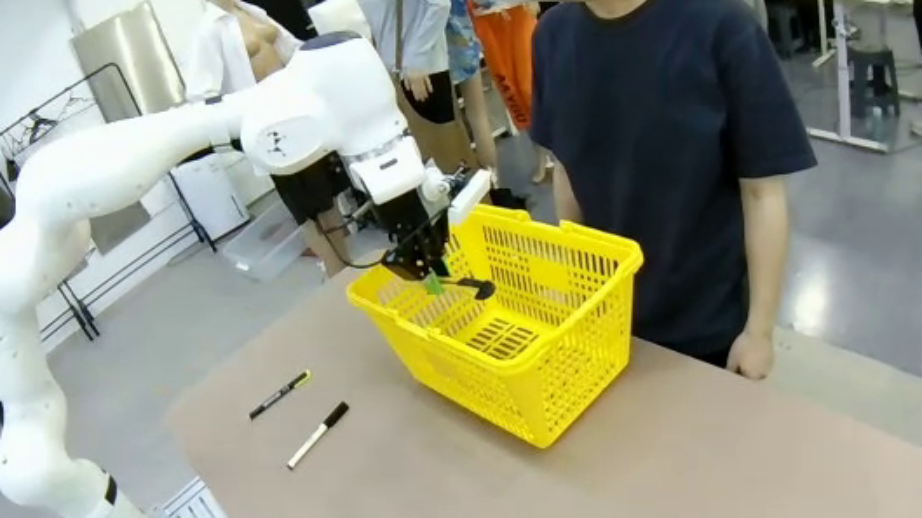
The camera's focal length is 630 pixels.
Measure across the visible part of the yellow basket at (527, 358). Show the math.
Real size ≈ 27.3 cm
Edges: (448, 396), (543, 223)
Apparent size = √((543 − 448)² + (396 − 223)²) = 197 px
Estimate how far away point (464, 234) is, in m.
0.972
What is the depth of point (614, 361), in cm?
82.5
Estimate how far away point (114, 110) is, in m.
3.528
